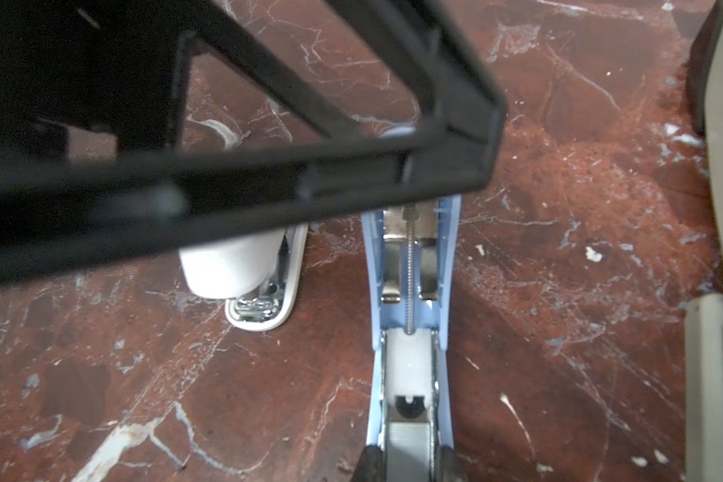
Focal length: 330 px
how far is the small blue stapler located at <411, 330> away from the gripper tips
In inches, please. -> 1.3 in
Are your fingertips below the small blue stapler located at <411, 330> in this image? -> yes
